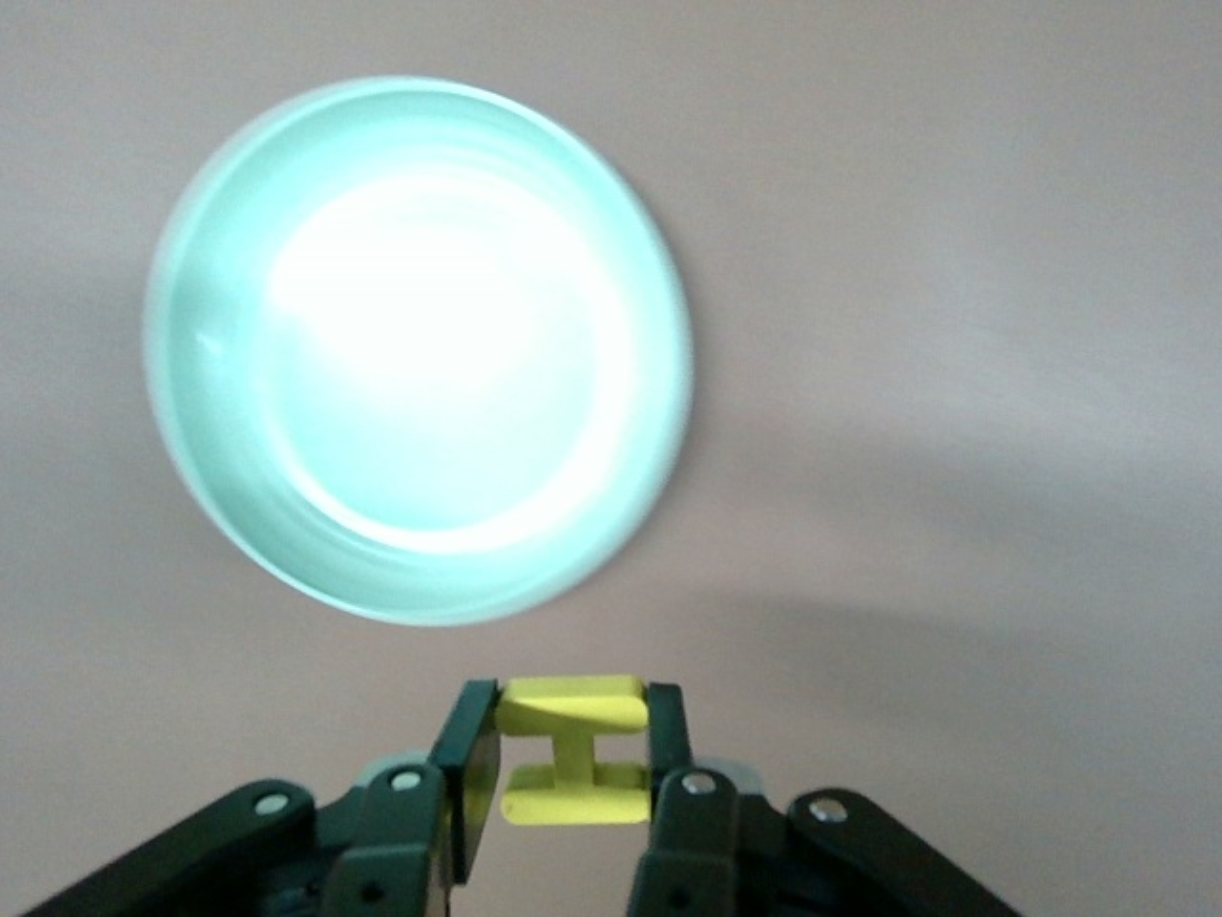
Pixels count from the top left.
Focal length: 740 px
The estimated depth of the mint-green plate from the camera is 28.9 cm.
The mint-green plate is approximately 20.4 cm in width.
